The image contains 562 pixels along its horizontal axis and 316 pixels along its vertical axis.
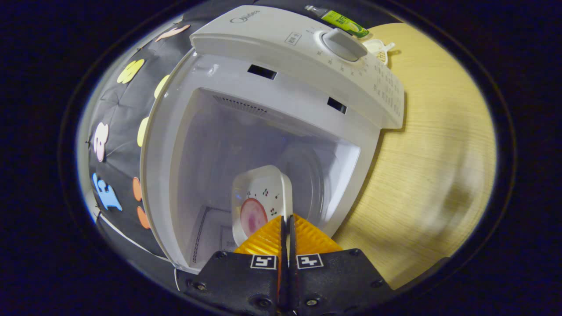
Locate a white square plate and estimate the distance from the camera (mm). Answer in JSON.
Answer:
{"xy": [263, 195], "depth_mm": 176}

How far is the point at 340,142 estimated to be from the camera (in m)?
0.16

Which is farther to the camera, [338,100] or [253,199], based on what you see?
[253,199]

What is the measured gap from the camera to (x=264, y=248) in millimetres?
80

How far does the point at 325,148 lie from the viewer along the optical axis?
0.687 ft

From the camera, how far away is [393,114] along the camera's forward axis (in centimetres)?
11.2

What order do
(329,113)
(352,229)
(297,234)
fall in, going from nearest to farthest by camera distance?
1. (297,234)
2. (329,113)
3. (352,229)

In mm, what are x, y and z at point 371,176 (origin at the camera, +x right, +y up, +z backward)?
(113, -22, -156)

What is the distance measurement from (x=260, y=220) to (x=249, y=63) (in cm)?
19.8

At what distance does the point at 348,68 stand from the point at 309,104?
0.05 metres

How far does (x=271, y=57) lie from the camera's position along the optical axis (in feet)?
0.26

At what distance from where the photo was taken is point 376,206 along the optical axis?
0.14 metres

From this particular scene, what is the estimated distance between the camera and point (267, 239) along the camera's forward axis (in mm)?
93

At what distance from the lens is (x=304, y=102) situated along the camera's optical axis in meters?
0.11

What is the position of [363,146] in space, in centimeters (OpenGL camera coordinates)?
(9.5, 2.0, -14.8)

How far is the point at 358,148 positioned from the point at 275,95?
4.46 inches

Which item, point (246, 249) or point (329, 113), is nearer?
point (246, 249)

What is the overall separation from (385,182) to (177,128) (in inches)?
8.63
